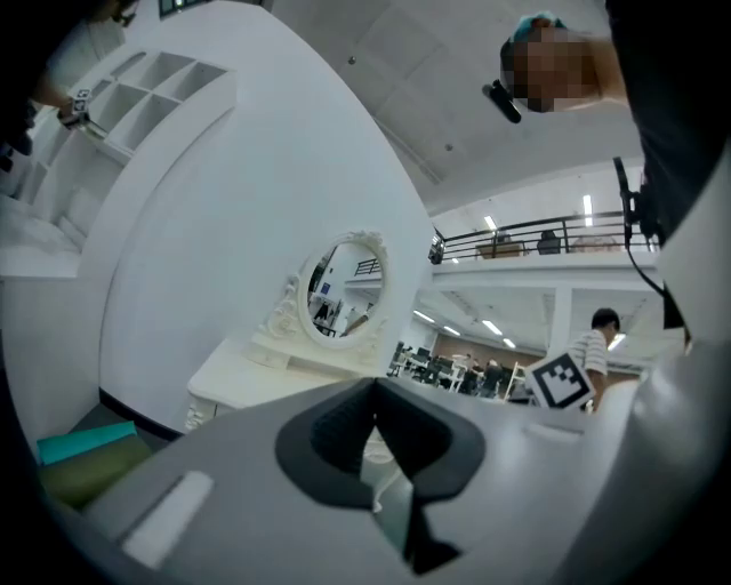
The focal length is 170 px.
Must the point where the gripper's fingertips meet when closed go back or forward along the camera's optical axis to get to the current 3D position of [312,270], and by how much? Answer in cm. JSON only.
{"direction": "forward", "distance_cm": 71.6}

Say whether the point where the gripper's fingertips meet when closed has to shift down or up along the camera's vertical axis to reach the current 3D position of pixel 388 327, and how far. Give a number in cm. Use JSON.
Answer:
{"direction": "down", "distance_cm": 16.0}

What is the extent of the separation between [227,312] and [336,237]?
65.2 cm

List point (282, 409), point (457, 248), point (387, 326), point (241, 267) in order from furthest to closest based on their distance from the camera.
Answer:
1. point (457, 248)
2. point (387, 326)
3. point (241, 267)
4. point (282, 409)

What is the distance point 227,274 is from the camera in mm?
650

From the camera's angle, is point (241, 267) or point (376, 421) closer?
point (376, 421)

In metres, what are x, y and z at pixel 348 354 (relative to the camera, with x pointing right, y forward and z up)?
(-0.109, 0.952, -0.345)

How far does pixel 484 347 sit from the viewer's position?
18.224 feet

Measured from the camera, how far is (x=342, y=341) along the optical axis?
0.931 metres

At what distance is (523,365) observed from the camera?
4.546 metres

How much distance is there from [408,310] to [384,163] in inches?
41.78

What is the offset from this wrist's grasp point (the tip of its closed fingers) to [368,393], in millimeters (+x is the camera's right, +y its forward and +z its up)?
(-8, -11, -9)

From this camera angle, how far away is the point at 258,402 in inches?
15.75

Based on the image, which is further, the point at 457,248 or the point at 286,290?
the point at 457,248

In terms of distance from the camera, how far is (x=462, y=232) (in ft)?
17.450

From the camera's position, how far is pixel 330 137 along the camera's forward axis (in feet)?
2.761

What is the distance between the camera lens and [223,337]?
2.119 feet

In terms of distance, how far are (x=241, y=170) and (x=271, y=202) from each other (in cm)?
23.8

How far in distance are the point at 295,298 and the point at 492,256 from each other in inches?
128.62

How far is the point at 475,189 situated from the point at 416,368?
5.327 m

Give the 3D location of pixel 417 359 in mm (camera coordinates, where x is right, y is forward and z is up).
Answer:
(1623, 5359, -2135)

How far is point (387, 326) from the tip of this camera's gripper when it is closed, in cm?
100.4

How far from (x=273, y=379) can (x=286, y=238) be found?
634 millimetres

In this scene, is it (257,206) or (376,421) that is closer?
(376,421)

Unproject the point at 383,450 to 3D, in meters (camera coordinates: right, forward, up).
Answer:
(0.067, 0.605, -0.689)

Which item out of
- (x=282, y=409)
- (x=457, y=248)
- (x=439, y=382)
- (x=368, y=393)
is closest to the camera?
(x=282, y=409)

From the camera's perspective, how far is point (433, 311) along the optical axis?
5.325 meters
